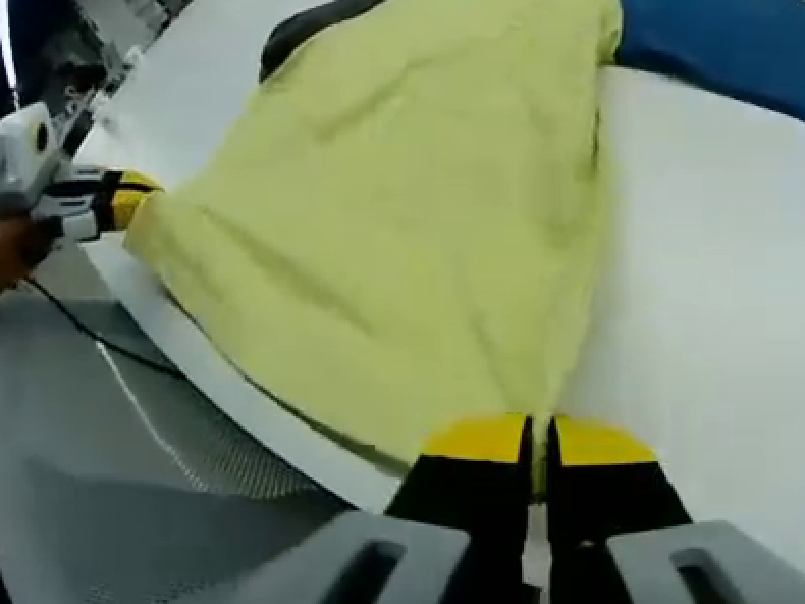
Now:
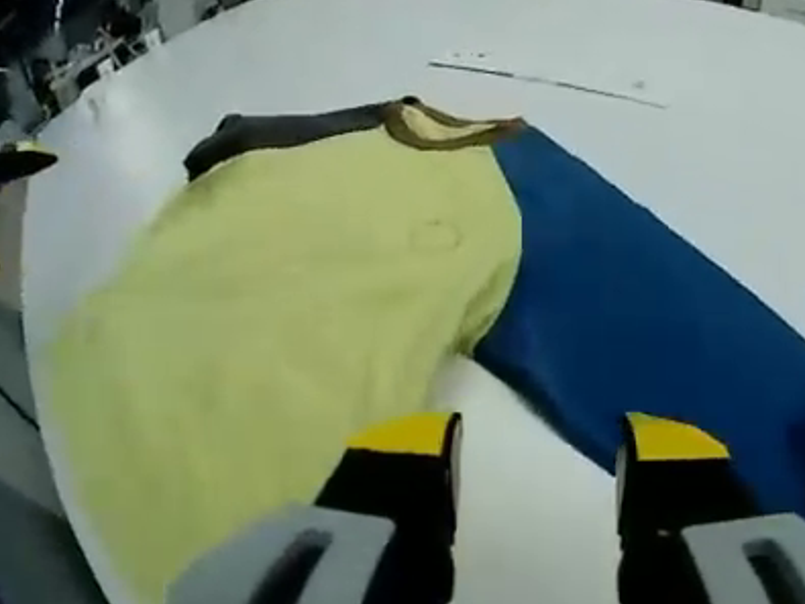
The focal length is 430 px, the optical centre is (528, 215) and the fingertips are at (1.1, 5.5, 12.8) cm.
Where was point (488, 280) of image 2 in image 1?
[600, 20]
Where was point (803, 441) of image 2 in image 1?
out of view
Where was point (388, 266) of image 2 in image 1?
[505, 43]
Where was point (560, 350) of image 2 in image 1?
[685, 44]
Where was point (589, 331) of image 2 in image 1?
[697, 29]
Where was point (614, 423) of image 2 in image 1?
[753, 79]
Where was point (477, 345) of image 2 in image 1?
[616, 57]
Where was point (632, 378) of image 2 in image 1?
[746, 50]
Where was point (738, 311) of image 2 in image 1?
[794, 8]
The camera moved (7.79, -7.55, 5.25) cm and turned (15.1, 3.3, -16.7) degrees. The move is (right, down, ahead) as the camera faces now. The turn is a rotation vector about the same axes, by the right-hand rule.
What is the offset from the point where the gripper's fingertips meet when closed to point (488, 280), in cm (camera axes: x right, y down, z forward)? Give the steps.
Same point in image 1: (600, 20)
Lens distortion: too large to triangulate
Depth by eye ≈ 22.9 cm
Right of the camera = (x − centre x) × depth / focal length = (488 − 528) × 22.9 / 430 = -2.1 cm
Down from the camera = (y − centre y) × depth / focal length = (280 − 215) × 22.9 / 430 = 3.5 cm
From the fingertips = (right, down, depth) − fingertips = (-2.1, 3.5, 22.9) − (1.1, 5.5, 12.8) = (-3.2, -2.0, 10.1) cm
Between the fingers? no
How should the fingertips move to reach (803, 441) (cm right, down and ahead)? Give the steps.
Same point in image 1: out of view, so can't triangulate
Depth by eye ≈ 15.0 cm
Right of the camera ≈ 12.9 cm
Down from the camera ≈ 10.6 cm
From the fingertips = (right, down, depth) − fingertips = (12.9, 10.6, 15.0) − (1.1, 5.5, 12.8) = (11.8, 5.1, 2.2) cm
Between the fingers? no
